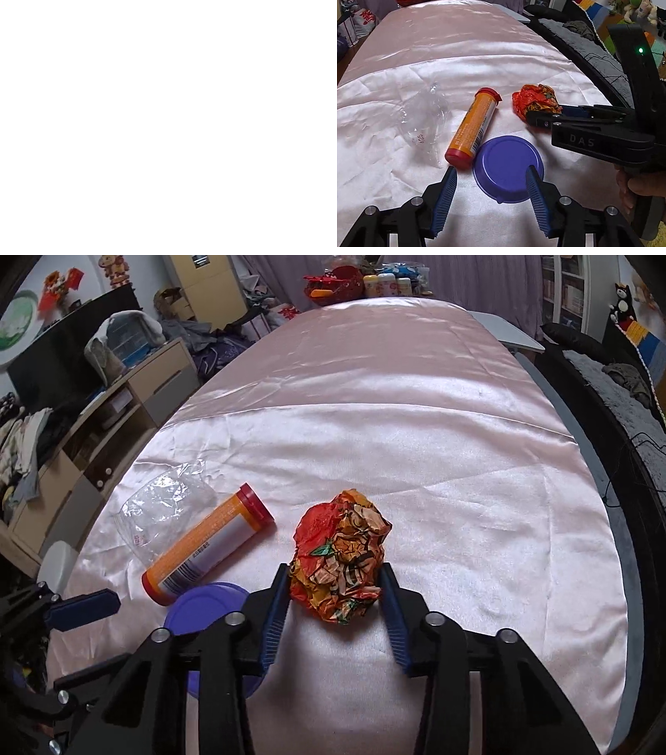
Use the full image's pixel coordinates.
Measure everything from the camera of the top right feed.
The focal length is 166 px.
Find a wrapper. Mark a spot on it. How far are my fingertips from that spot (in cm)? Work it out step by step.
Where the fingertips would meet: at (492, 171), depth ≈ 13.1 cm
Wrapper: at (535, 101), depth ≈ 18.8 cm
Forward = object depth - fingertip depth = 18.8 - 13.1 = 5.7 cm
Right of the fingertips ≈ 5.1 cm
Down from the fingertips ≈ -6.6 cm
Straight-line distance = √(forward² + right² + down²) = √(5.7² + 5.1² + (-6.6)²) = 10.1 cm
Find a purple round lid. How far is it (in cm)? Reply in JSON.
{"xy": [506, 167], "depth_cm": 15.3}
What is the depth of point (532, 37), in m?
0.401
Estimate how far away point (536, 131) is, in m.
0.202
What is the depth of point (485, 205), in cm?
14.1
